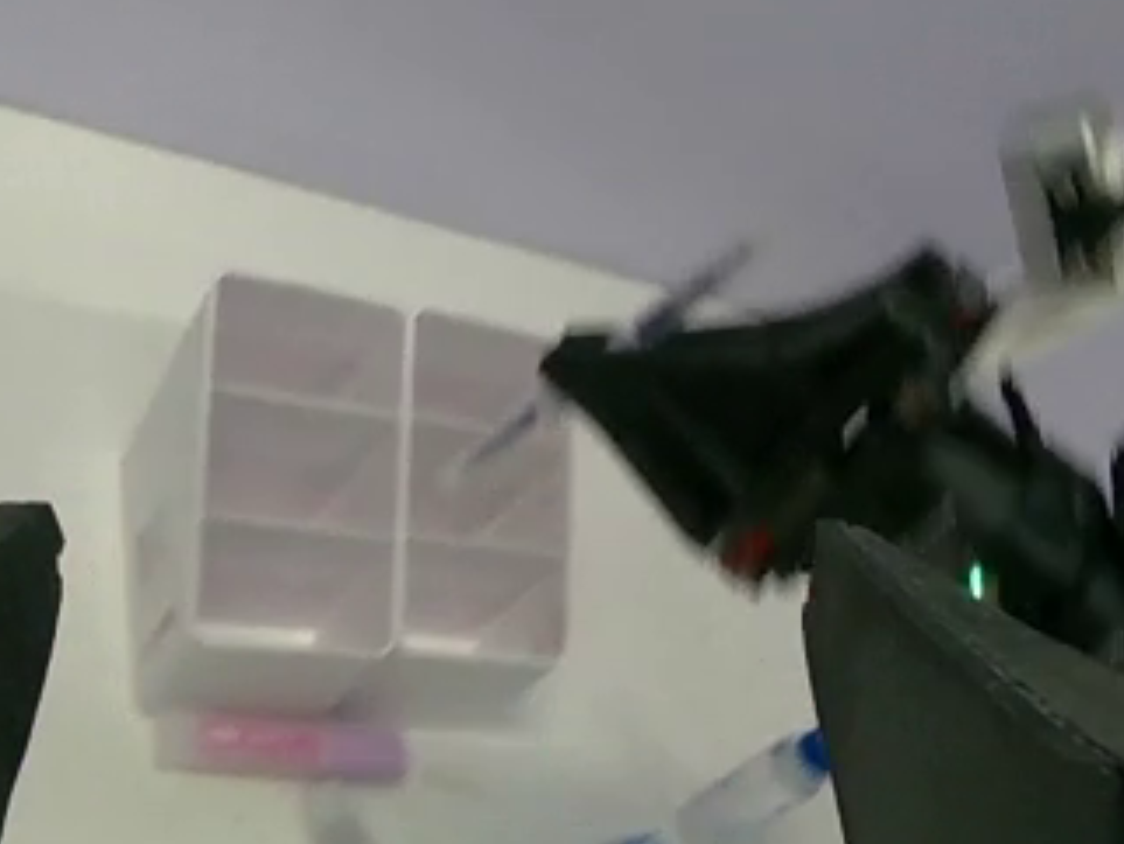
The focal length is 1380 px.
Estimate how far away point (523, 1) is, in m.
0.785
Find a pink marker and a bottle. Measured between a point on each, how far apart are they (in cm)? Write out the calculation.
Pink marker: pixel (211, 744), depth ≈ 58.8 cm
Bottle: pixel (726, 817), depth ≈ 69.2 cm
Gap across the image ≈ 24.7 cm
Depth gap = 69.2 - 58.8 = 10.4 cm
Total distance = √(gap across the image² + depth gap²) = √(24.7² + 10.4²) = 26.8 cm
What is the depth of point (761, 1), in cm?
82.0
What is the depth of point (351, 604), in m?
0.625
